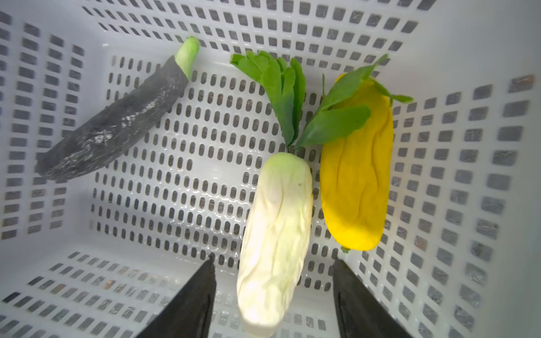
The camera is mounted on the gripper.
### Find the depth of the spot at (155,156). Tell me briefly.
Looks like 18.7 centimetres.

### Depth of the spot at (60,249) minus depth of the spot at (362,138)? Answer in a sentence.
It's 5.9 centimetres farther away.

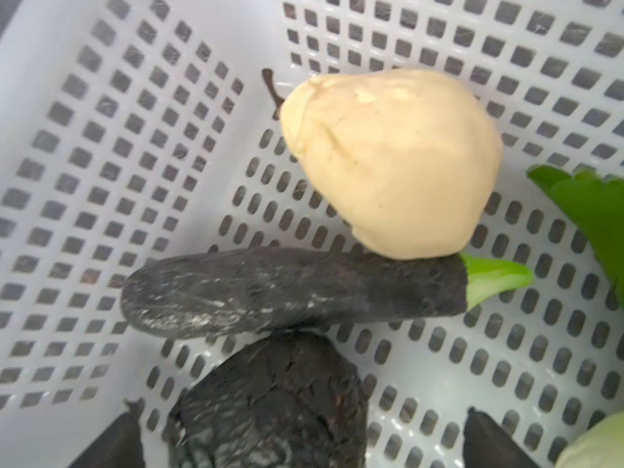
### Find the depth of the spot at (441,124). Tell me briefly.
Looks like 13.5 centimetres.

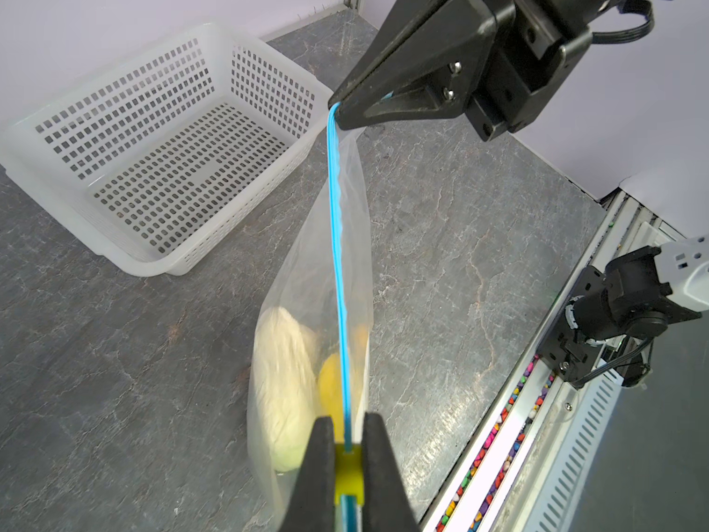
### Find the depth of the spot at (65,243). Tell me briefly.
Looks like 39.8 centimetres.

